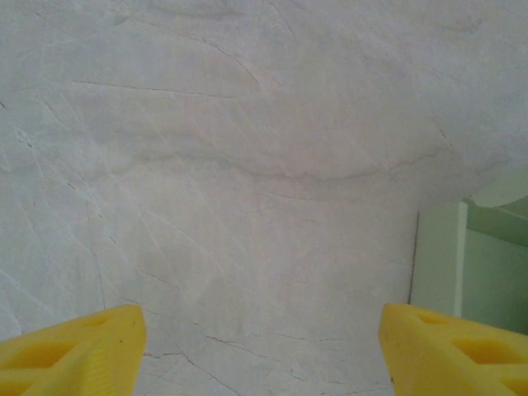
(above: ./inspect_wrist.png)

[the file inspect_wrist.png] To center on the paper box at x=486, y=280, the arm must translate right.
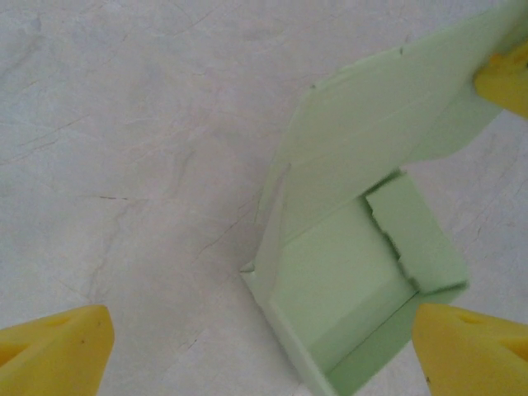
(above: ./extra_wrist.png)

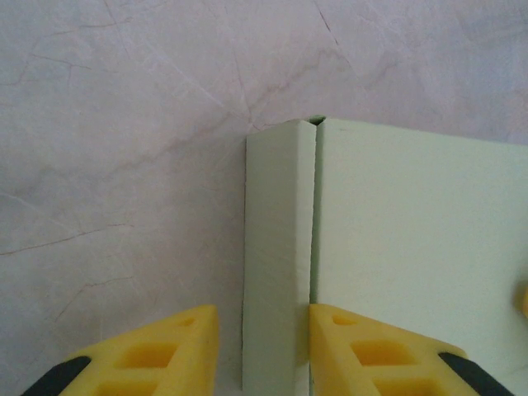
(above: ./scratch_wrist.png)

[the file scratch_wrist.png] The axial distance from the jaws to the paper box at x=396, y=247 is 1 in.
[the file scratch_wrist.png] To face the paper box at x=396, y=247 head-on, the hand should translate 2 in right and 0 in up.
